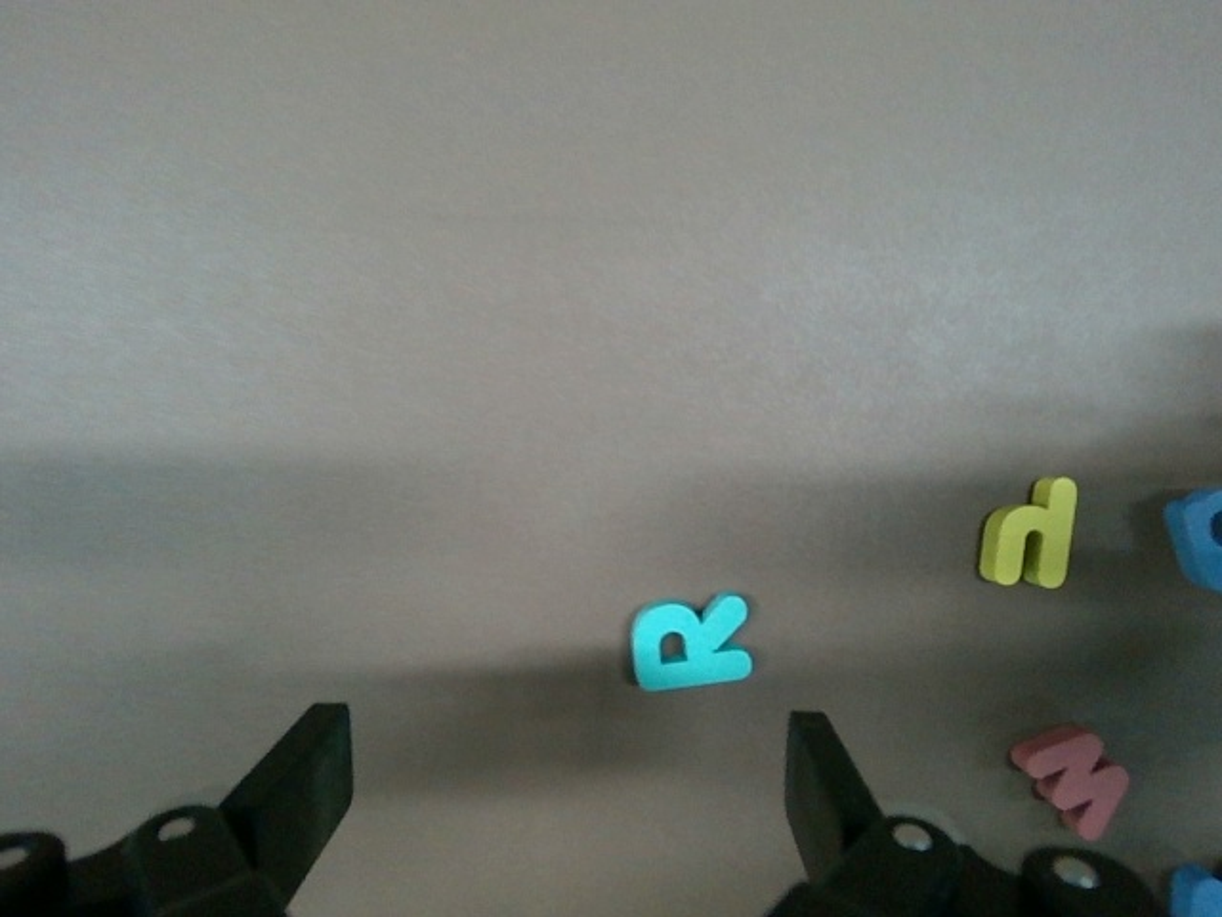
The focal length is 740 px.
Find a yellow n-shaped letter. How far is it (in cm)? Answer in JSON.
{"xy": [1024, 543], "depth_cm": 21.9}
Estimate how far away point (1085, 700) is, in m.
0.234
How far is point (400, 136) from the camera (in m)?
0.205
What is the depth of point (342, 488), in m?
0.210
